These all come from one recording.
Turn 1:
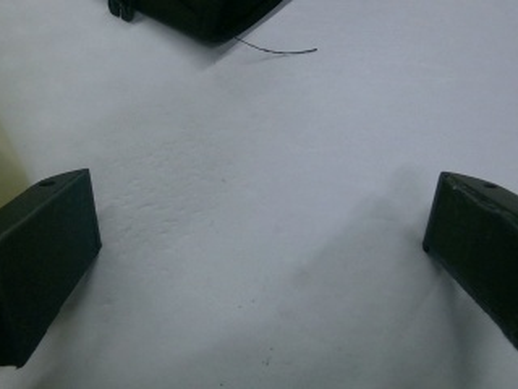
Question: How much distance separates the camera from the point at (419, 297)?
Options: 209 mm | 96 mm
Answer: 96 mm

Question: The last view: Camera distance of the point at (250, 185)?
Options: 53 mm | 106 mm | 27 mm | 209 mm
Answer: 106 mm

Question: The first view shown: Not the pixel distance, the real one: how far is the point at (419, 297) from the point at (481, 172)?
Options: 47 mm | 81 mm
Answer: 47 mm

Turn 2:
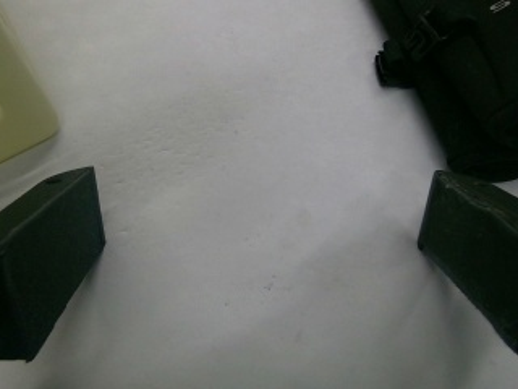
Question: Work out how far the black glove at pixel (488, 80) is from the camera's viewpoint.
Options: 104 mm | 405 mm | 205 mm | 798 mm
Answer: 104 mm

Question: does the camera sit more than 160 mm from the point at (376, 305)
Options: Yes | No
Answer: No

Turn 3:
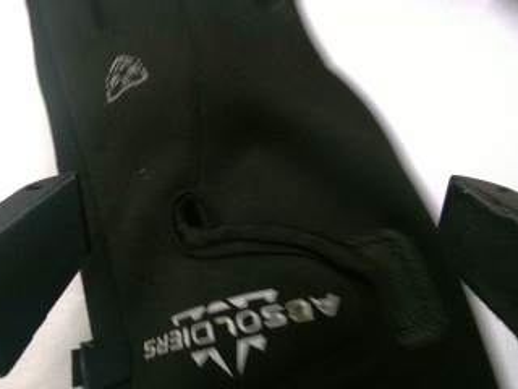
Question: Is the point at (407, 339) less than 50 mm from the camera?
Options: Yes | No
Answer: No

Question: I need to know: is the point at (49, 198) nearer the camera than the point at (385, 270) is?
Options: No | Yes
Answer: Yes

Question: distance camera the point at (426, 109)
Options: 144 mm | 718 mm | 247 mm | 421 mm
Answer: 144 mm

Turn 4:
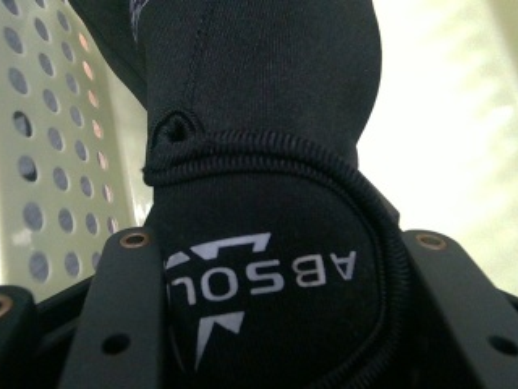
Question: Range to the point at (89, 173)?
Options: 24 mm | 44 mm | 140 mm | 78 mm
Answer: 140 mm

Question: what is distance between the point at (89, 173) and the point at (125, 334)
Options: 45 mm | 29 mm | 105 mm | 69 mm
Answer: 105 mm

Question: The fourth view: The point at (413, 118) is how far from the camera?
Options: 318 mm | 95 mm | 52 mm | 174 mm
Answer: 174 mm

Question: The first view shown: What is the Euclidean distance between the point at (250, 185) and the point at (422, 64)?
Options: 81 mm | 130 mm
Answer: 81 mm

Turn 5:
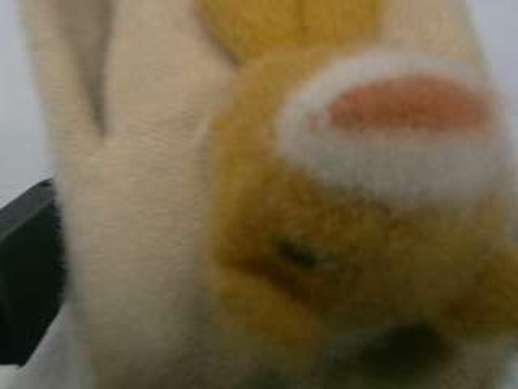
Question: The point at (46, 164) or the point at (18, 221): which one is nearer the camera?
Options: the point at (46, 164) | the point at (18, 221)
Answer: the point at (18, 221)

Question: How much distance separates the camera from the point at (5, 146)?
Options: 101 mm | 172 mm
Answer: 101 mm

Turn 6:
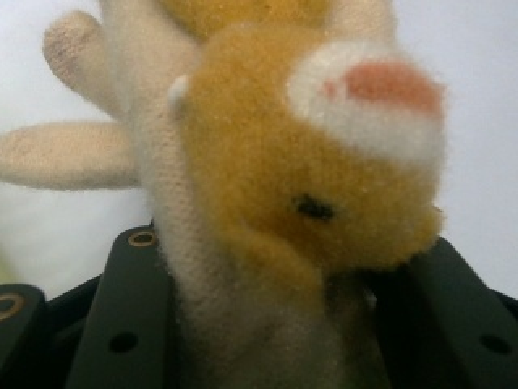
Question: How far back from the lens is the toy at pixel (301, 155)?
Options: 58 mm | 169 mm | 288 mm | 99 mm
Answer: 58 mm

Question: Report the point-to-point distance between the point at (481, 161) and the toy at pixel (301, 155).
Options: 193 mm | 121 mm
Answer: 193 mm

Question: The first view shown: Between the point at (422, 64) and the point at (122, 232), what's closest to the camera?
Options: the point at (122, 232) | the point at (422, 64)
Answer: the point at (122, 232)

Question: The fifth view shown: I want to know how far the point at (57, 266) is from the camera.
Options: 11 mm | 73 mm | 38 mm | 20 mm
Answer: 73 mm

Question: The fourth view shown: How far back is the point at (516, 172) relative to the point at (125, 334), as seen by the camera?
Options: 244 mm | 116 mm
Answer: 116 mm

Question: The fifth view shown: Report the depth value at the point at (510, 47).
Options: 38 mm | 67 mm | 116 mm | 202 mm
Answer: 116 mm

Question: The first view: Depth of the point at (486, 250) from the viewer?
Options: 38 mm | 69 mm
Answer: 69 mm

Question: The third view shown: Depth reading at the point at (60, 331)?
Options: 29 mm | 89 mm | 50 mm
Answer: 89 mm

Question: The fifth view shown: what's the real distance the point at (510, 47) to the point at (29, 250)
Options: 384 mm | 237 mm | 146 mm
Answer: 146 mm

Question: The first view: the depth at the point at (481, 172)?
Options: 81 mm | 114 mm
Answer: 114 mm

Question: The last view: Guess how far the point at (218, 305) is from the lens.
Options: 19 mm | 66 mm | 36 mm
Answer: 66 mm

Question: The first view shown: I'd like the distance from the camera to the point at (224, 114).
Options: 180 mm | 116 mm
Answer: 116 mm

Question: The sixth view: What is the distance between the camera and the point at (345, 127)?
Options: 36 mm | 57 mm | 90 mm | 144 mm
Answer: 57 mm

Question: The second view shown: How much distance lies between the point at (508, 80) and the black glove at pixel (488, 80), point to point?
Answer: 5 mm.

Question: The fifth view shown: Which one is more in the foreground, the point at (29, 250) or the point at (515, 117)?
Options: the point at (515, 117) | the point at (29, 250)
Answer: the point at (29, 250)

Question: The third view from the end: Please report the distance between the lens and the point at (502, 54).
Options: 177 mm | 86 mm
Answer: 177 mm

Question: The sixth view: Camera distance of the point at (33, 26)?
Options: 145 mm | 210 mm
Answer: 210 mm

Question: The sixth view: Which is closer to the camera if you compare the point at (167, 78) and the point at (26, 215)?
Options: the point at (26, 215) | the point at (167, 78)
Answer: the point at (167, 78)

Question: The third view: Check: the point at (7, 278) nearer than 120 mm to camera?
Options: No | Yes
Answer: Yes

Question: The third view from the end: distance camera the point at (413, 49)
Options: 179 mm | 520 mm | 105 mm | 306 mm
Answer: 179 mm

